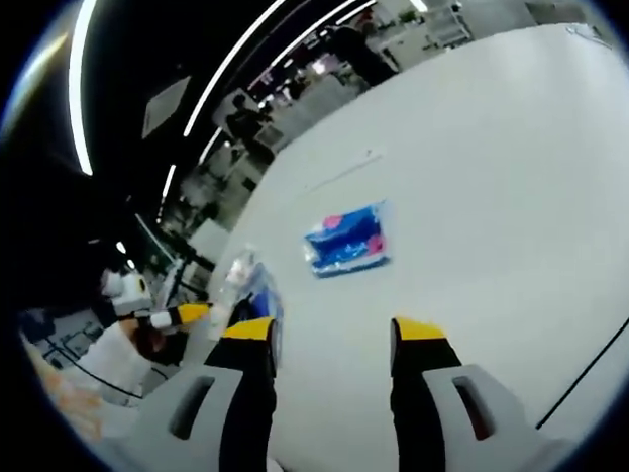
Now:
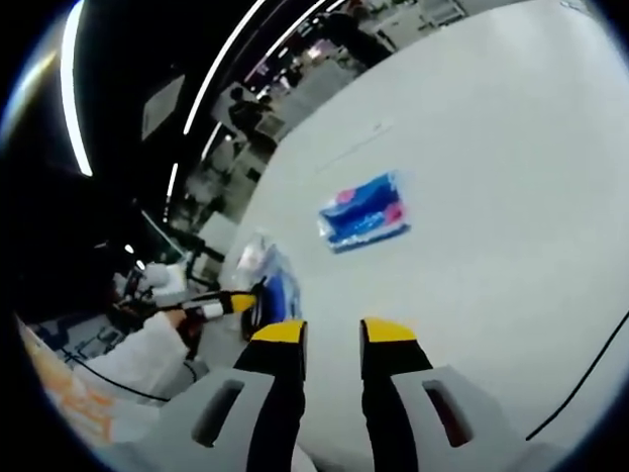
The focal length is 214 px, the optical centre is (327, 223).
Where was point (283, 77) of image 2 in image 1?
[286, 88]
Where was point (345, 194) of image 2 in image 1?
[332, 220]
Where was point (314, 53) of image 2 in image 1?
[318, 66]
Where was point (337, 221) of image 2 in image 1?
[323, 247]
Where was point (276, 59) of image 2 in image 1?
[281, 68]
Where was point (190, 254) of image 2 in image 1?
[180, 261]
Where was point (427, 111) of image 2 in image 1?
[420, 140]
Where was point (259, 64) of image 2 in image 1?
[264, 73]
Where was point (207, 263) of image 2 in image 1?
[197, 271]
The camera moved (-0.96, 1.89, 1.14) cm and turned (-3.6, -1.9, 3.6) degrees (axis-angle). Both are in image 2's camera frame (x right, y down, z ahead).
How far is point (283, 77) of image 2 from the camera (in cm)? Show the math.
Same point in image 1: (286, 88)
Lens distortion: too large to triangulate
Depth by eye ≈ 296.5 cm
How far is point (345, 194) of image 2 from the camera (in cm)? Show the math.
Same point in image 1: (332, 220)
Lens distortion: small
Corrected for the turn = (332, 220) rotated by (3.6, 1.9, -3.6) degrees = (339, 206)
Disparity in y = 206 - 194 = 12 px
Pixels from centre = 206 - 223 = -17 px
Depth = (focal length · move down - pixels from centre · move ahead) / disparity = (214 · 1.89 - (-17) · 1.14) / 12 = (404.46 - (-19.38)) / 12 = 423.84 / 12 = 35.3 cm
